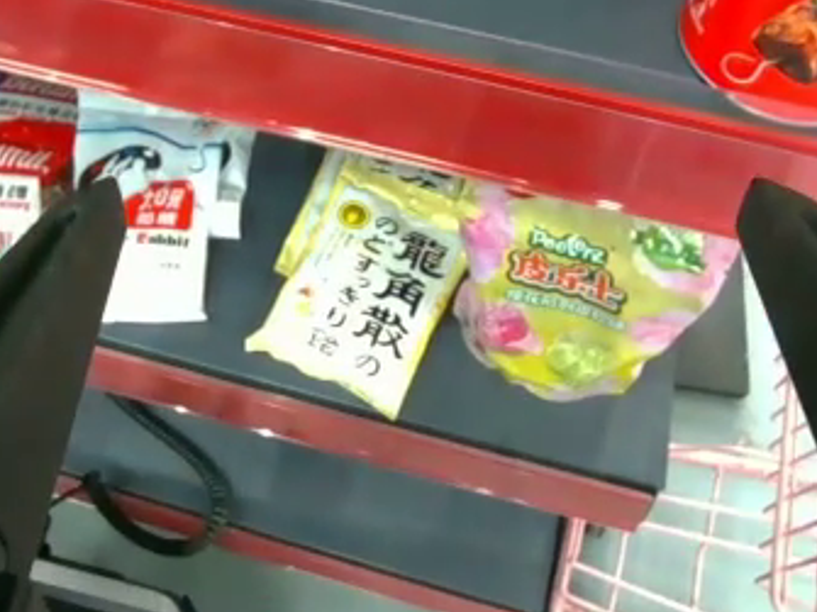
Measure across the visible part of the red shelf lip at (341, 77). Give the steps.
Real span ≈ 3.6 cm
Endpoints: (327, 141), (350, 37)
Span in the image = √((350 - 327)² + (141 - 37)²) = 107 px
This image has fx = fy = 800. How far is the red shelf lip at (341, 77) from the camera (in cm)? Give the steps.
Distance = focal length · real span / span in the image = 800 · 3.6 / 107 = 26.9 cm
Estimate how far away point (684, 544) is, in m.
0.946
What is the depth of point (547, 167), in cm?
26.1
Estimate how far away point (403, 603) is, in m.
0.944
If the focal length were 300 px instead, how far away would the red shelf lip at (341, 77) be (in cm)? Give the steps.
Distance = focal length · real span / span in the image = 300 · 3.6 / 107 = 10.1 cm
